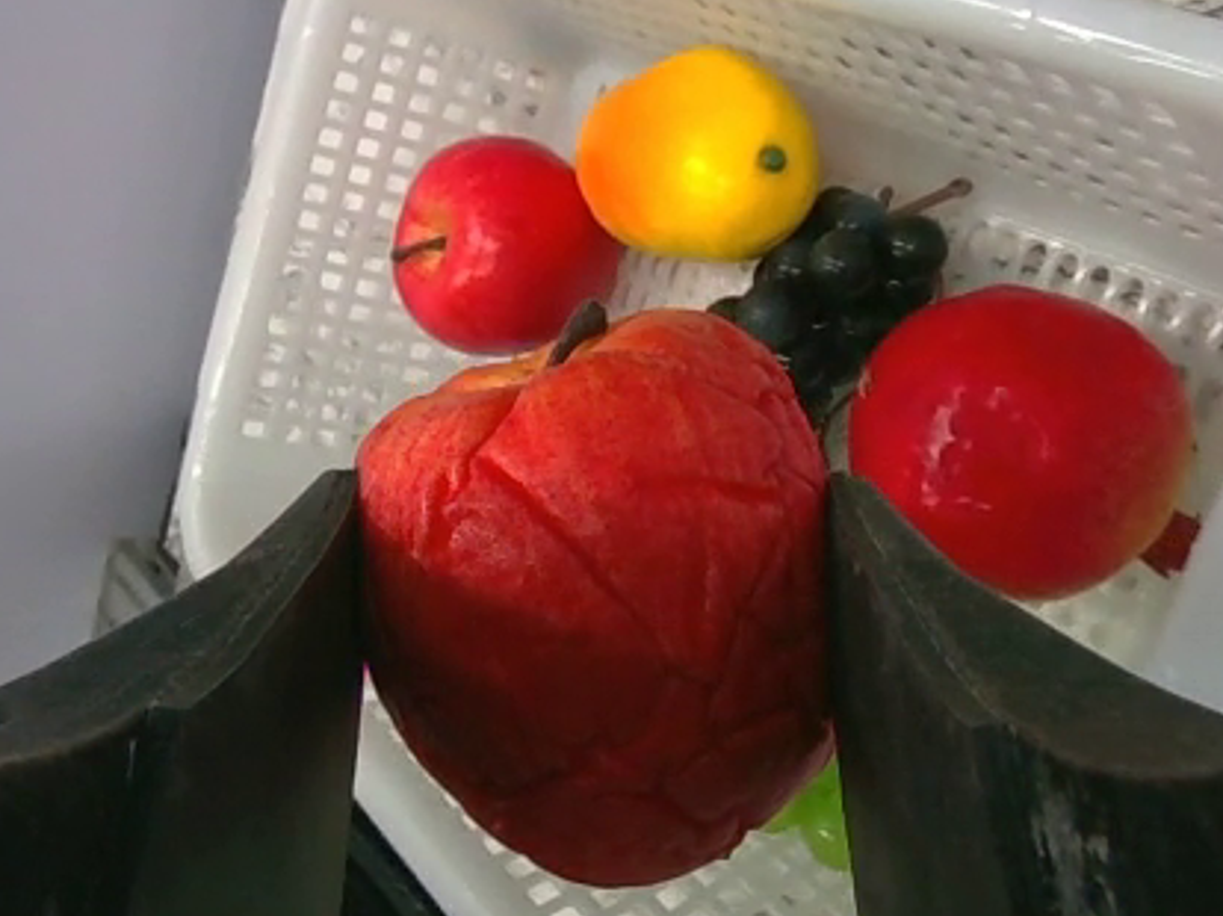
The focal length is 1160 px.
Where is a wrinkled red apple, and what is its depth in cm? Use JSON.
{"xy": [595, 621], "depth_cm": 11.7}
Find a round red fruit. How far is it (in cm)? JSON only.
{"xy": [1023, 435], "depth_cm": 24.0}
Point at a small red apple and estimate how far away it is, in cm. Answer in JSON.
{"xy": [500, 237], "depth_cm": 37.7}
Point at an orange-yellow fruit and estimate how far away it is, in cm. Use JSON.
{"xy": [701, 152], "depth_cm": 30.8}
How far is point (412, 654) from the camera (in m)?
0.12
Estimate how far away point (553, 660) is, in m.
0.12
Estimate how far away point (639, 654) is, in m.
0.12
